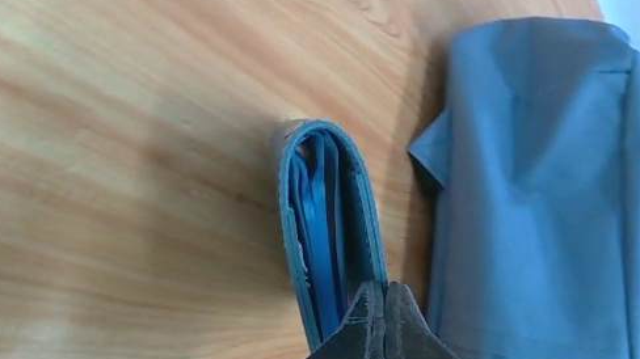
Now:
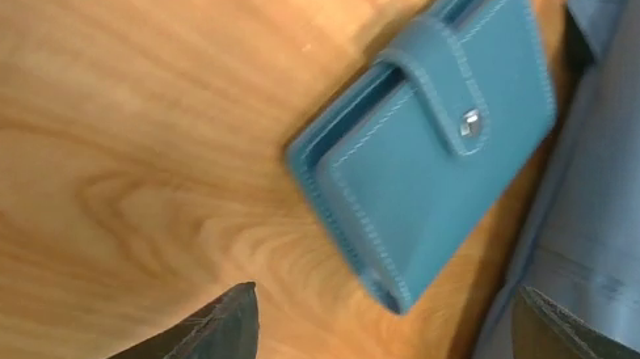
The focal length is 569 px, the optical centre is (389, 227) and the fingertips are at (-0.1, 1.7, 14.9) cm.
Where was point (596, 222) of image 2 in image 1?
[473, 314]
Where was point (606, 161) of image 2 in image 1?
[469, 265]
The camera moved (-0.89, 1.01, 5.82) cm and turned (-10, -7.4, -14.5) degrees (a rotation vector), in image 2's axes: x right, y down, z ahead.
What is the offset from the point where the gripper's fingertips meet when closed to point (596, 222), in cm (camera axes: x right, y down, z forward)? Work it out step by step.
Same point in image 1: (473, 314)
Lens distortion: small
With the camera's turn undone = (473, 314) rotated by (10, 7.4, 14.5) degrees = (535, 244)
Disparity in x = 535 − 596 = -61 px
Pixels from centre = 535 − 389 = 146 px
Depth = (focal length × move right − pixels from centre × move ahead) / disparity = (569 × (-0.89) − 146 × 5.82) / (-61) = (-506.41 − 849.72) / (-61) = -1356.13 / (-61) = 22.2 cm
Right of the camera = (x − centre x) × depth / focal length = (596 − 389) × 22.2 / 569 = 8.1 cm
Down from the camera = (y − centre y) × depth / focal length = (222 − 227) × 22.2 / 569 = -0.2 cm
From the fingertips = (right, down, depth) − fingertips = (8.1, -0.2, 22.2) − (-0.1, 1.7, 14.9) = (8.2, -1.9, 7.3) cm
Between the fingers? no
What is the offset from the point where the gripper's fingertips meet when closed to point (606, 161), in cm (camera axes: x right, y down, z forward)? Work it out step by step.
Same point in image 1: (469, 265)
Lens distortion: small
With the camera's turn undone = (469, 265) rotated by (10, 7.4, 14.5) degrees = (545, 195)
Disparity in x = 545 − 606 = -61 px
Pixels from centre = 545 − 389 = 156 px
Depth = (focal length × move right − pixels from centre × move ahead) / disparity = (569 × (-0.89) − 156 × 5.82) / (-61) = (-506.41 − 907.92) / (-61) = -1414.33 / (-61) = 23.2 cm
Right of the camera = (x − centre x) × depth / focal length = (606 − 389) × 23.2 / 569 = 8.8 cm
Down from the camera = (y − centre y) × depth / focal length = (161 − 227) × 23.2 / 569 = -2.7 cm
From the fingertips = (right, down, depth) − fingertips = (8.8, -2.7, 23.2) − (-0.1, 1.7, 14.9) = (8.9, -4.4, 8.3) cm
Between the fingers? no
